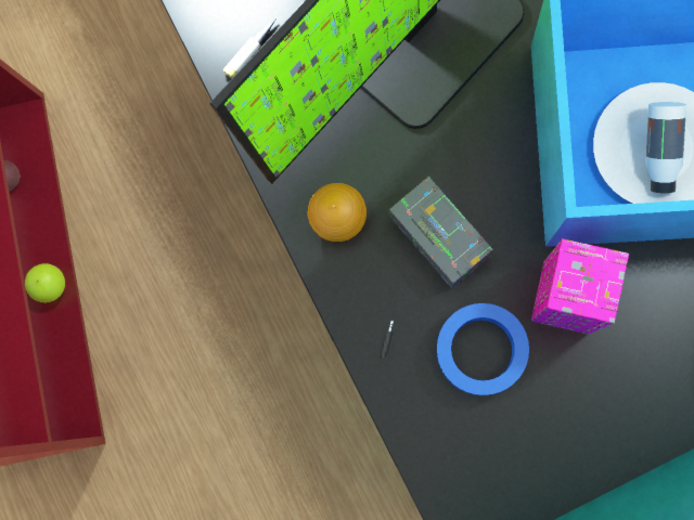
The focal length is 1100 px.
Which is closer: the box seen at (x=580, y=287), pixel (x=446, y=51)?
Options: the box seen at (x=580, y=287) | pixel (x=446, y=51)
the box seen at (x=580, y=287)
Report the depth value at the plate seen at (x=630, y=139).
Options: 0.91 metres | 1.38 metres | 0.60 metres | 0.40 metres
1.38 metres
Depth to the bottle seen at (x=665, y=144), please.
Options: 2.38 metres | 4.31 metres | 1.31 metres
1.31 metres
